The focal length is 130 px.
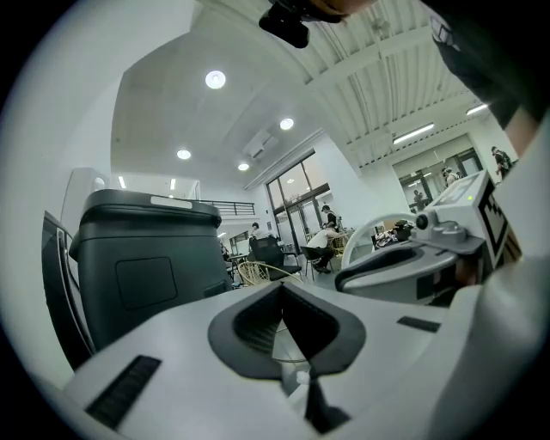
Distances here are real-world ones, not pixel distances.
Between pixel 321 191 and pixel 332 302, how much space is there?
5.508 m

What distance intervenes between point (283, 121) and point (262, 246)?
4.377 metres

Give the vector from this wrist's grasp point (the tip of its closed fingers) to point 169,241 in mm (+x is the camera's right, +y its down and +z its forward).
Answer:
(-331, 15, 212)

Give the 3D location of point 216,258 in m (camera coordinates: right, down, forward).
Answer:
(-0.239, 0.155, 0.476)

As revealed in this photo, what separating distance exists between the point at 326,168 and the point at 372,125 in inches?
99.58

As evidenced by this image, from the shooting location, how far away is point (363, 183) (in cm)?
383.7

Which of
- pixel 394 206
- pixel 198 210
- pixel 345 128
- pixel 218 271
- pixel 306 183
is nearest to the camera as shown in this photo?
pixel 198 210

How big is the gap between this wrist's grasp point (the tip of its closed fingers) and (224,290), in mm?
459

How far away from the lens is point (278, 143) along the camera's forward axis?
5.084 metres

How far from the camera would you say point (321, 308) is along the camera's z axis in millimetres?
61

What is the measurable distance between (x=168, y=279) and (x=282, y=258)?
1959 millimetres

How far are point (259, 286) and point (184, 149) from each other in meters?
5.795

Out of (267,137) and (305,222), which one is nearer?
(267,137)

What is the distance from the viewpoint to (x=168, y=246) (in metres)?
0.314

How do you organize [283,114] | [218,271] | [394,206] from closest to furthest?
[218,271] → [394,206] → [283,114]

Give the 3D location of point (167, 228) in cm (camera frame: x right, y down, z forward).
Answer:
(-33.4, 2.7, 32.5)

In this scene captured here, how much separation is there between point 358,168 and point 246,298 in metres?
4.629

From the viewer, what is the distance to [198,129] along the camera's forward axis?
342.7 centimetres

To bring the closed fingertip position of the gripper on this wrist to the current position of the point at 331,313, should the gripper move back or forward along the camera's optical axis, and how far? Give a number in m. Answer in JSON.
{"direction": "back", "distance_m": 0.056}

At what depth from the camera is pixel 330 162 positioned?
4.438 m

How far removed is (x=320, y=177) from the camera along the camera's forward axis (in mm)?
5130

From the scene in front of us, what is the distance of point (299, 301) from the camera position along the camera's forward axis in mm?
82

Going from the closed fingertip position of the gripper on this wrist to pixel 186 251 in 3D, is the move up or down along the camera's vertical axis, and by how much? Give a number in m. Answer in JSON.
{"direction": "down", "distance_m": 0.051}

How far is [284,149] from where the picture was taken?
5.414 meters

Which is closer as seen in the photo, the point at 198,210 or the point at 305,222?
the point at 198,210

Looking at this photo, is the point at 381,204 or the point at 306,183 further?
the point at 306,183

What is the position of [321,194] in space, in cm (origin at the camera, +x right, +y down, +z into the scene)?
(183.9, -101.8, 516.6)
